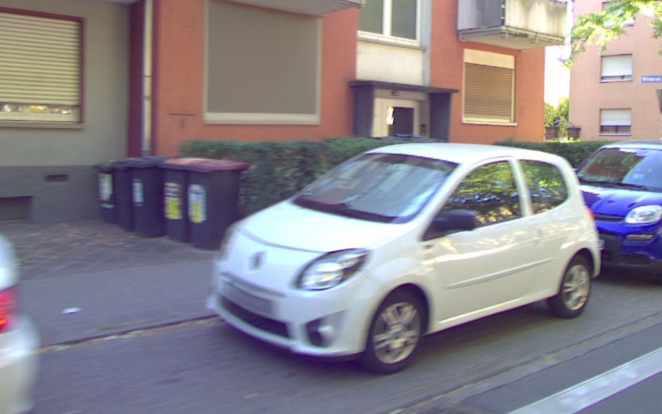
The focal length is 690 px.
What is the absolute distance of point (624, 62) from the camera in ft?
122

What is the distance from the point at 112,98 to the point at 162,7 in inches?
61.7

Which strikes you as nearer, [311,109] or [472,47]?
[311,109]

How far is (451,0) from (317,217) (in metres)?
11.4

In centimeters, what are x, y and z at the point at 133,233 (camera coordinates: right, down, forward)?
(-270, 34, 944)

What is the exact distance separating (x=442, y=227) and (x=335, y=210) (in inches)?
31.7

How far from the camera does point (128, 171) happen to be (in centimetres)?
964

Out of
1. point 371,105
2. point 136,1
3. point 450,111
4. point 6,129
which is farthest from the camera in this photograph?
point 450,111

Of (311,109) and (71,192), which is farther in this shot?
(311,109)

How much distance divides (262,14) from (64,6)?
332 centimetres

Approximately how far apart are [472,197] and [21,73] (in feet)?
23.0

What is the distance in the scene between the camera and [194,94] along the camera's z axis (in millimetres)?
10989

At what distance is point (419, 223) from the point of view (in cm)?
482

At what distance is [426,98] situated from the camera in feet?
48.8

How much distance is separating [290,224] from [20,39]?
267 inches

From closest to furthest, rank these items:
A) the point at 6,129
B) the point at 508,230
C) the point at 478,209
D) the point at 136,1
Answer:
the point at 508,230
the point at 478,209
the point at 6,129
the point at 136,1

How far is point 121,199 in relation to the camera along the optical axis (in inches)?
387

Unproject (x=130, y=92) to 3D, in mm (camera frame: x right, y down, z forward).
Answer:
(-3125, -1719, 10551)

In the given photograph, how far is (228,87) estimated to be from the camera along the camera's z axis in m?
11.6

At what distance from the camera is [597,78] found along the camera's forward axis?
3833 centimetres

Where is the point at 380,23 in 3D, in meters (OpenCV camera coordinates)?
(1.01, -3.64, 13.99)

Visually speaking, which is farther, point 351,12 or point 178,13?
point 351,12

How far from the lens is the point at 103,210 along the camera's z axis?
10.5 metres
